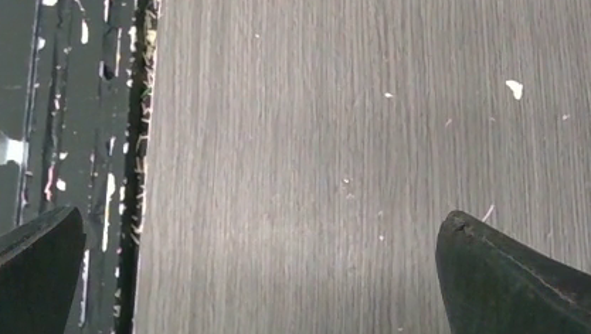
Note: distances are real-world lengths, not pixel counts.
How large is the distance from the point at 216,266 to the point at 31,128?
132 millimetres

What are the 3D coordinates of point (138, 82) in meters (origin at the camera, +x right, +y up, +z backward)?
(-0.089, 0.048, -0.343)

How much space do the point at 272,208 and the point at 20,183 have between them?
140 millimetres

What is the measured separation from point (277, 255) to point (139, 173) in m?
0.092

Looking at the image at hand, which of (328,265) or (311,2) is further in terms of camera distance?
(311,2)

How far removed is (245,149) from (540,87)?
152 millimetres

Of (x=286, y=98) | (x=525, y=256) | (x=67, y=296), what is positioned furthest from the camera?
(x=286, y=98)

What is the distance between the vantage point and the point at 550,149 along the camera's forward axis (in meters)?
0.304

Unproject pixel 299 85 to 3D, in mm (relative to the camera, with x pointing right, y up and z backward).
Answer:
(2, 43, -325)

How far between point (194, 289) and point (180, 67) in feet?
0.394

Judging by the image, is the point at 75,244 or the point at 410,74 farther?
the point at 410,74

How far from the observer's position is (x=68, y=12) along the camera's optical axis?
1.145 ft

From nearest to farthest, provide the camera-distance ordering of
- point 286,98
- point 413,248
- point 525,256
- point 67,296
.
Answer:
point 525,256 → point 67,296 → point 413,248 → point 286,98

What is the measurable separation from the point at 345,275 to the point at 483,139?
97 millimetres

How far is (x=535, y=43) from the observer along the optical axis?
31.5 cm

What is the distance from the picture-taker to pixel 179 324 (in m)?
0.310

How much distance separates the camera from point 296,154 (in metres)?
0.318

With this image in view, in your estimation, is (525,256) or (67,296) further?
(67,296)

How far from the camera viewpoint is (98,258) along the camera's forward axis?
12.63 inches

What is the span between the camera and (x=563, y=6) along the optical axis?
31.6 centimetres

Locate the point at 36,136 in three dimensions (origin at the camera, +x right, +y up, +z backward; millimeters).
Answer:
(-145, 17, -335)

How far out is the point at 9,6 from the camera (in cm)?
35.0

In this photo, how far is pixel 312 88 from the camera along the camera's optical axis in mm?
324
